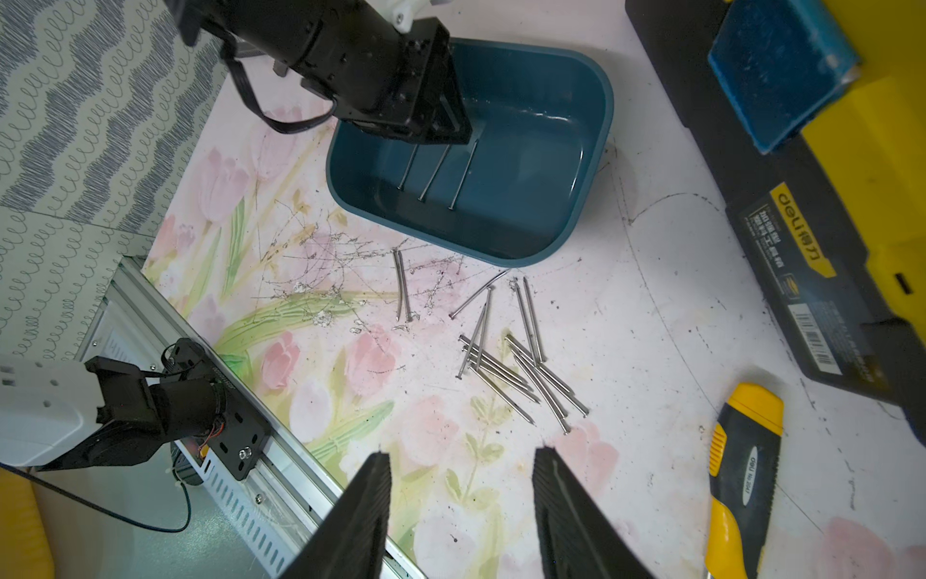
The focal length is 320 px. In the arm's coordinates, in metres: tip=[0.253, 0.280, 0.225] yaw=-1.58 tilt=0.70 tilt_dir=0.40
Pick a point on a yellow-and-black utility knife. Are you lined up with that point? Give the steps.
Yellow-and-black utility knife: at (747, 431)
Where the gripper would land if it went straight down: (533, 385)
Gap right in the image: about 0.146 m
Gap up in the image: about -0.020 m
Image right, in the arm's axes = (cos(yaw), sin(yaw)) = (cos(-1.58), sin(-1.58)) = (-0.009, -1.000)
Image up, in the arm's axes = (-sin(yaw), cos(yaw)) = (1.000, -0.009)
Move = gap right * image right + gap up * image up = 0.146 * (-0.009, -1.000) + (-0.020) * (1.000, -0.009) = (-0.021, -0.146) m
New position = tip + move = (0.253, 0.280) + (-0.021, -0.146) = (0.232, 0.134) m
Distance to move = sqrt((-0.021)^2 + (-0.146)^2) = 0.148 m
Lined up (within 0.02 m)? 0.148 >= 0.02, so no
